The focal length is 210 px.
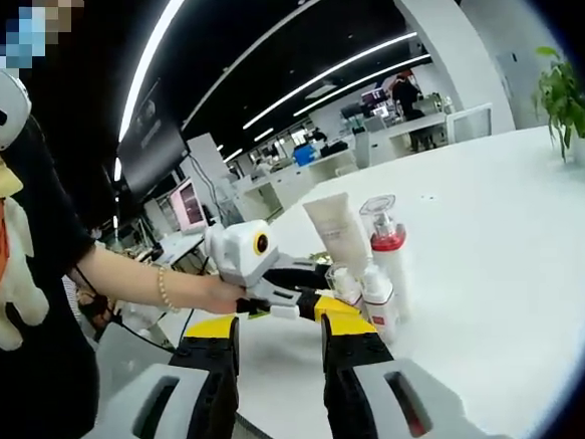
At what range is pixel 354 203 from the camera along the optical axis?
2.424 feet

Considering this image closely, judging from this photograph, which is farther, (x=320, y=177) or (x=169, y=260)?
(x=320, y=177)

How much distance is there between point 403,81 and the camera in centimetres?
320.0

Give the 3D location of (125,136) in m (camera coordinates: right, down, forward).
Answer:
(-0.835, -0.434, 0.771)

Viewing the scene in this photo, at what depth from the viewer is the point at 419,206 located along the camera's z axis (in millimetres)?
491

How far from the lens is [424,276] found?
288 mm

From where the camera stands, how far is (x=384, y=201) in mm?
213

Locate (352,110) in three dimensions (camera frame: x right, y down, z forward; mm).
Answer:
(1621, -2883, 4934)

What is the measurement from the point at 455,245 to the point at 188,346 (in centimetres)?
41.1

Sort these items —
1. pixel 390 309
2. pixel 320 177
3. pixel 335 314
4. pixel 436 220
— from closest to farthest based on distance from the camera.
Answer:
pixel 335 314, pixel 390 309, pixel 436 220, pixel 320 177

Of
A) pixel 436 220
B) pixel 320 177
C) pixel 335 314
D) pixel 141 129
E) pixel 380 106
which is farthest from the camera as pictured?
pixel 380 106

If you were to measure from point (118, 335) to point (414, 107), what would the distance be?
13.368 ft

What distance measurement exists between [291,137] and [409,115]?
316.4 cm

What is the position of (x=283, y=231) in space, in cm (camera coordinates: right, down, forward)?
(-3.5, 4.6, 82.1)

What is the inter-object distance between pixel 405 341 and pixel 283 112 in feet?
19.232

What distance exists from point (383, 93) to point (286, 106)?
2581 millimetres

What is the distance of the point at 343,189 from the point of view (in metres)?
0.972

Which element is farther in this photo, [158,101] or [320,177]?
[320,177]

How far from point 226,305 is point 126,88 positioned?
2885 mm

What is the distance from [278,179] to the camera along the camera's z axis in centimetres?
319.2

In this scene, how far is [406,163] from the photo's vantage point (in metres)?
0.888

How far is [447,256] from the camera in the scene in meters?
0.293

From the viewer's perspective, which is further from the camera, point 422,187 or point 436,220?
point 422,187
